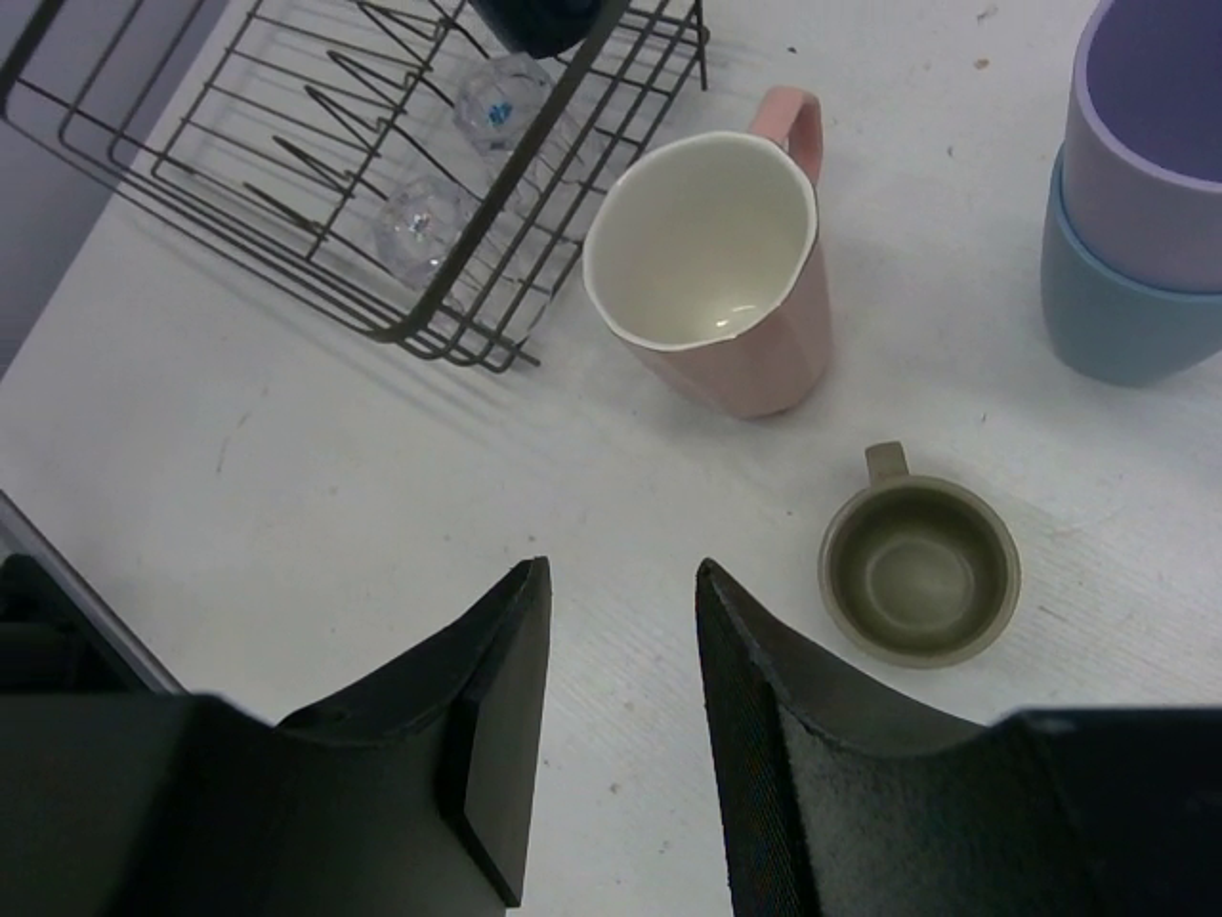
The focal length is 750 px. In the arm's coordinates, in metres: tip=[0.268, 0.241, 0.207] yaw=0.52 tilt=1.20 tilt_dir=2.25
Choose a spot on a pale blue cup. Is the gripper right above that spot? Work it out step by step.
Pale blue cup: at (1127, 316)
Spot straight below the gripper: (792, 634)
Error right in the picture ~ 0.122 m
Error up in the picture ~ 0.084 m
Picture right, in the arm's axes = (cos(yaw), sin(yaw)) = (cos(0.52), sin(0.52)) = (0.868, 0.497)
Picture up, in the arm's axes = (-sin(yaw), cos(yaw)) = (-0.497, 0.868)
Move = error right * picture right + error up * picture up = 0.122 * (0.868, 0.497) + 0.084 * (-0.497, 0.868) = (0.064, 0.134) m
New position = tip + move = (0.268, 0.241) + (0.064, 0.134) = (0.332, 0.375) m
Length of the move = sqrt(0.064**2 + 0.134**2) = 0.148 m
Lined up (within 0.02 m)? 0.148 >= 0.02, so no
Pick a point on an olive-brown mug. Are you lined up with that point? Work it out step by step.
Olive-brown mug: at (917, 566)
Spot straight below the gripper: (792, 634)
Error right in the picture ~ 0.053 m
Error up in the picture ~ 0.024 m
Picture right, in the arm's axes = (cos(yaw), sin(yaw)) = (cos(0.52), sin(0.52)) = (0.868, 0.497)
Picture up, in the arm's axes = (-sin(yaw), cos(yaw)) = (-0.497, 0.868)
Move = error right * picture right + error up * picture up = 0.053 * (0.868, 0.497) + 0.024 * (-0.497, 0.868) = (0.034, 0.047) m
New position = tip + move = (0.268, 0.241) + (0.034, 0.047) = (0.302, 0.288) m
Length of the move = sqrt(0.034**2 + 0.047**2) = 0.058 m
Lined up (within 0.02 m)? 0.058 >= 0.02, so no
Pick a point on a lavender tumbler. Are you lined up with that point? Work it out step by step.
Lavender tumbler: at (1156, 106)
Spot straight below the gripper: (792, 634)
Error right in the picture ~ 0.132 m
Error up in the picture ~ 0.134 m
Picture right, in the arm's axes = (cos(yaw), sin(yaw)) = (cos(0.52), sin(0.52)) = (0.868, 0.497)
Picture up, in the arm's axes = (-sin(yaw), cos(yaw)) = (-0.497, 0.868)
Move = error right * picture right + error up * picture up = 0.132 * (0.868, 0.497) + 0.134 * (-0.497, 0.868) = (0.048, 0.182) m
New position = tip + move = (0.268, 0.241) + (0.048, 0.182) = (0.316, 0.423) m
Length of the move = sqrt(0.048**2 + 0.182**2) = 0.188 m
Lined up (within 0.02 m)? 0.188 >= 0.02, so no
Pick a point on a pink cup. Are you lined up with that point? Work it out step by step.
Pink cup: at (716, 268)
Spot straight below the gripper: (792, 634)
Error right in the picture ~ -0.011 m
Error up in the picture ~ 0.144 m
Picture right, in the arm's axes = (cos(yaw), sin(yaw)) = (cos(0.52), sin(0.52)) = (0.868, 0.497)
Picture up, in the arm's axes = (-sin(yaw), cos(yaw)) = (-0.497, 0.868)
Move = error right * picture right + error up * picture up = -0.011 * (0.868, 0.497) + 0.144 * (-0.497, 0.868) = (-0.081, 0.120) m
New position = tip + move = (0.268, 0.241) + (-0.081, 0.120) = (0.187, 0.361) m
Length of the move = sqrt((-0.081)**2 + 0.120**2) = 0.145 m
Lined up (within 0.02 m)? 0.145 >= 0.02, so no
